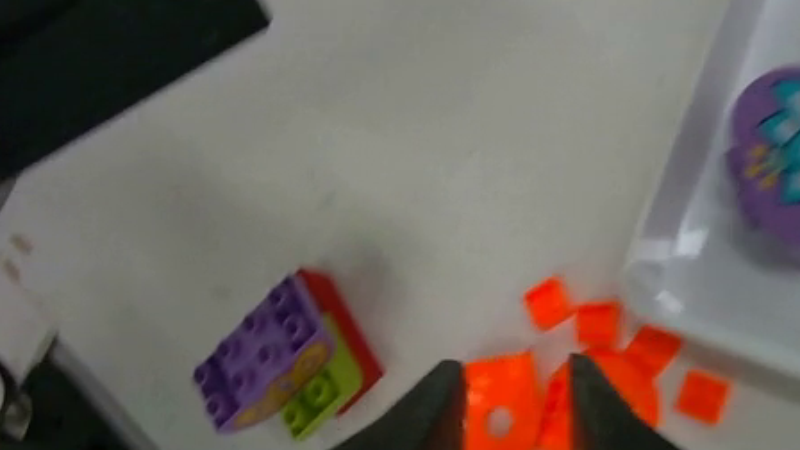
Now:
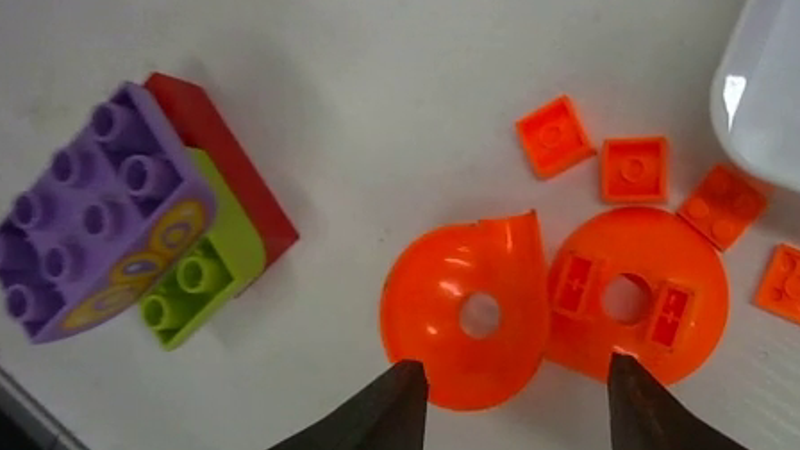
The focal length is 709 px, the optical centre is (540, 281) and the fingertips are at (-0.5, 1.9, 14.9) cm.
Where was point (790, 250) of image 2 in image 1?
[696, 374]
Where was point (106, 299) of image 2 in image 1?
[263, 405]
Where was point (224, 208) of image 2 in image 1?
[338, 349]
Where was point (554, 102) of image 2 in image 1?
[547, 281]
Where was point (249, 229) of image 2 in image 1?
[352, 362]
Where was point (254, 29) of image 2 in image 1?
[365, 239]
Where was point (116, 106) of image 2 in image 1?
[284, 287]
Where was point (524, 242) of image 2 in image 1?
[525, 371]
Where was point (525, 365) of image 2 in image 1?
out of view
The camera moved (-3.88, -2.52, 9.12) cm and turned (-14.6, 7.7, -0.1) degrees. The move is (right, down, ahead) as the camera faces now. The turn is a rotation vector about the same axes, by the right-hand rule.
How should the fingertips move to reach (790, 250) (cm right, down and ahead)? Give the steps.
Match in image 1: (696, 374)
Lens distortion: small
Without the rotation = (696, 374) rotated by (14.6, -7.7, 0.1) degrees = (598, 192)
Parallax in x = 598 - 790 = -192 px
Pixels from centre = 598 - 540 = 58 px
Depth = (focal length * move right - pixels from centre * move ahead) / parallax = (709 * (-3.88) - 58 * 9.12) / (-192) = (-2750.92 - 528.96) / (-192) = -3279.88 / (-192) = 17.1 cm
Right of the camera = (x - centre x) * depth / focal length = (790 - 540) * 17.1 / 709 = 6.0 cm
Down from the camera = (y - centre y) * depth / focal length = (250 - 281) * 17.1 / 709 = -0.7 cm
Offset = (right, down, depth) - fingertips = (6.0, -0.7, 17.1) - (-0.5, 1.9, 14.9) = (6.5, -2.6, 2.2) cm
Between the fingers? no
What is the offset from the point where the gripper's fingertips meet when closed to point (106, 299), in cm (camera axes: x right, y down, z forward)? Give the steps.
Match in image 1: (263, 405)
Lens distortion: small
Without the rotation = (263, 405) rotated by (14.6, -7.7, 0.1) degrees = (150, 224)
Parallax in y = 224 - 299 = -75 px
Pixels from centre = 224 - 281 = -57 px
Depth = (focal length * move down - pixels from centre * move ahead) / parallax = (709 * (-2.52) - (-57) * 9.12) / (-75) = (-1786.68 - (-519.84)) / (-75) = -1266.84 / (-75) = 16.9 cm
Right of the camera ≈ -10.5 cm
Down from the camera ≈ 0.4 cm
Offset = (right, down, depth) - fingertips = (-10.5, 0.4, 16.9) - (-0.5, 1.9, 14.9) = (-10.0, -1.5, 2.0) cm
Between the fingers? no
